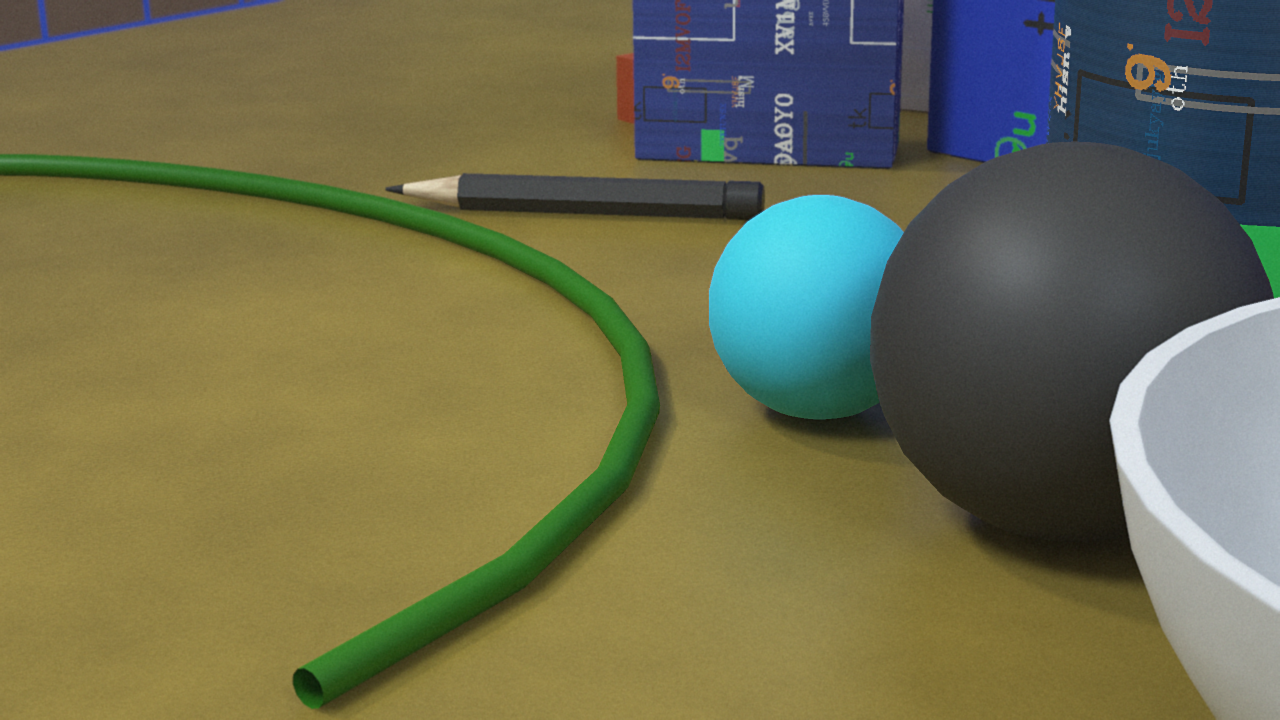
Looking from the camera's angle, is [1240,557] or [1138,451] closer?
[1138,451]

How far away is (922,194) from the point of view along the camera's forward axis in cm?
48.1

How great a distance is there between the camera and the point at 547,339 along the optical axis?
0.383 meters

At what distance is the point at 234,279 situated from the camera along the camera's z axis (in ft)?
1.387

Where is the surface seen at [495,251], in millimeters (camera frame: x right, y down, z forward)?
(-33, -25, 430)

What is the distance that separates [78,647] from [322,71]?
0.393m

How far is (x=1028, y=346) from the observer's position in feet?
0.858

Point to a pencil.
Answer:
(593, 195)

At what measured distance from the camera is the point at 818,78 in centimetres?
49.9

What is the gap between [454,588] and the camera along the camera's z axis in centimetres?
26.9

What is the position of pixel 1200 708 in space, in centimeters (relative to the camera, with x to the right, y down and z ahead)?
(7.3, 4.5, 24.7)

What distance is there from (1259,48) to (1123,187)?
0.081 metres

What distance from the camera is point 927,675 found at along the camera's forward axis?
0.256 m

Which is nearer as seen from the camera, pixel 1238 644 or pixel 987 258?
pixel 1238 644

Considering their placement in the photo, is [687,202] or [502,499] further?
[687,202]

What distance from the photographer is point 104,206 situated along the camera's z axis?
0.481 m

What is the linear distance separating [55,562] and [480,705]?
0.267ft

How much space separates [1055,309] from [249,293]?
8.22 inches
